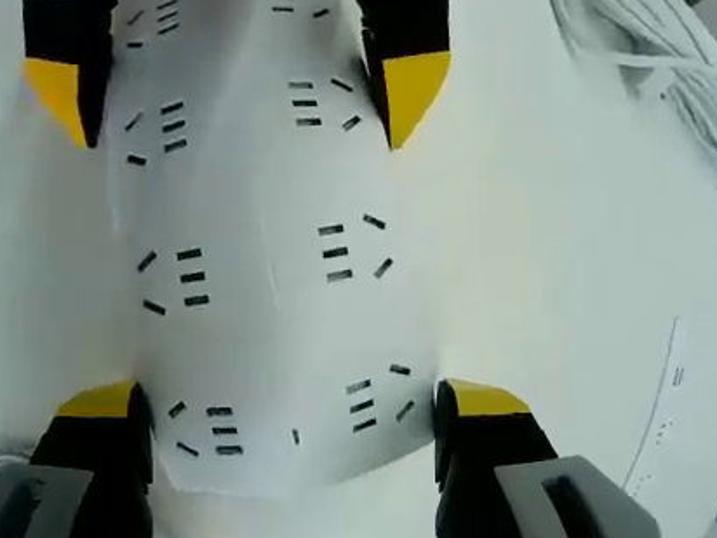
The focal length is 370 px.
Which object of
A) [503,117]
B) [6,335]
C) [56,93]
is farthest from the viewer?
[503,117]

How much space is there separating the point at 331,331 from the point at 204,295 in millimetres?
38

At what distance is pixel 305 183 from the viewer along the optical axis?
4.17 inches

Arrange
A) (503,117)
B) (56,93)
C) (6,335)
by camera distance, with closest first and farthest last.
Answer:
(56,93) → (6,335) → (503,117)

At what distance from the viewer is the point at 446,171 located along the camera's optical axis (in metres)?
0.146

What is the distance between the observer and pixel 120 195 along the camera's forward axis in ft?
0.317

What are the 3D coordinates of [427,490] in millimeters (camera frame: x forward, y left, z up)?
(143, -35, -100)

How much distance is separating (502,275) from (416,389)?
2.59 inches

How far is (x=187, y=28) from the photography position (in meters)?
0.099

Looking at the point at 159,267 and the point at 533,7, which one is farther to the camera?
the point at 533,7

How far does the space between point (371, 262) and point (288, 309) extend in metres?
0.029

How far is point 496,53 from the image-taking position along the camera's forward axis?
0.511ft

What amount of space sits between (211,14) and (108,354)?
0.443 ft

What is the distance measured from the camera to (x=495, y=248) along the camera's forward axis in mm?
150

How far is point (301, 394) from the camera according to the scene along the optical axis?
101 mm

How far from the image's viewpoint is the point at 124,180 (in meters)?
0.097

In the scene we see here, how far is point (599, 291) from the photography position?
166 mm

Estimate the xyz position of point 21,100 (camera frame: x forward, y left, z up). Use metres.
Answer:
(0.102, 0.154, 0.076)

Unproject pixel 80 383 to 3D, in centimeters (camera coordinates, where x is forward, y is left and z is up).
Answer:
(11.1, 10.7, -5.0)

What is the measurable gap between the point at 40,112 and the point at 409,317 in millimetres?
176

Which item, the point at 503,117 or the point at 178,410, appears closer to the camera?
the point at 178,410

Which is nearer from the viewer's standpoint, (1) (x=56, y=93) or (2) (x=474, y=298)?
(1) (x=56, y=93)

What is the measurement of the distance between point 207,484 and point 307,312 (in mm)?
66
